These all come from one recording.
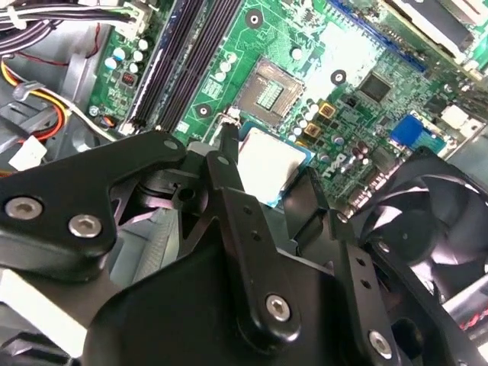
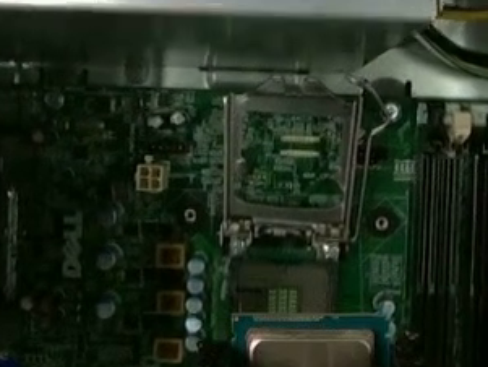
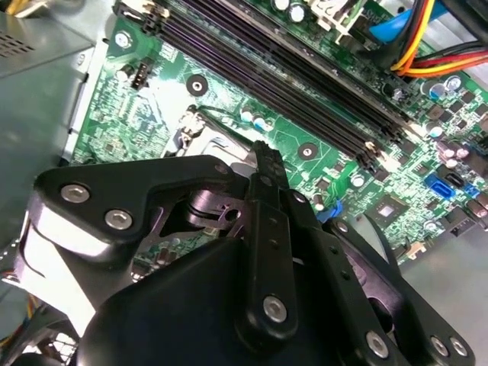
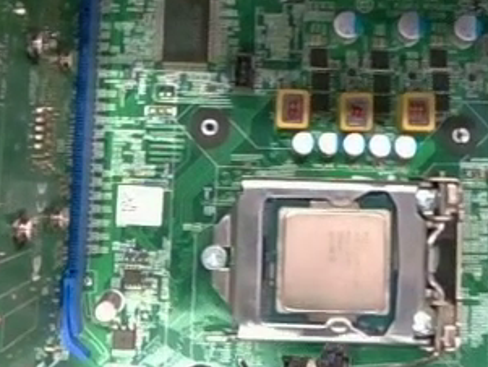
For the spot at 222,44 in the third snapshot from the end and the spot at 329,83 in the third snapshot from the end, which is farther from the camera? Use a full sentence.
Of the spot at 222,44 in the third snapshot from the end and the spot at 329,83 in the third snapshot from the end, the one with the larger depth is the spot at 329,83 in the third snapshot from the end.
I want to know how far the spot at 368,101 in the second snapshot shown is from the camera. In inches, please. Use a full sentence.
From the lens, the spot at 368,101 in the second snapshot shown is about 9.8 in away.
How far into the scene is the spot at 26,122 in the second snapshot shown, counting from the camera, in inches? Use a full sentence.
The camera depth at the spot at 26,122 in the second snapshot shown is 10.1 in.
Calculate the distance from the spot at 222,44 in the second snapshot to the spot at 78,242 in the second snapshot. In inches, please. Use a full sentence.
The estimated distance from the spot at 78,242 in the second snapshot to the spot at 222,44 in the second snapshot is 5.0 in.
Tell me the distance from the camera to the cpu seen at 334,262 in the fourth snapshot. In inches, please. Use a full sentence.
The distance between the lens and the cpu seen at 334,262 in the fourth snapshot is 7.3 in.
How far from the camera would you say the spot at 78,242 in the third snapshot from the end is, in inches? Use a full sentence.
Seen from the camera, the spot at 78,242 in the third snapshot from the end lies at a depth of 10.3 in.
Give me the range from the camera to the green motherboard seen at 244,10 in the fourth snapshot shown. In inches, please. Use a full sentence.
Along the camera's viewing axis, the green motherboard seen at 244,10 in the fourth snapshot shown is 7.5 in out.
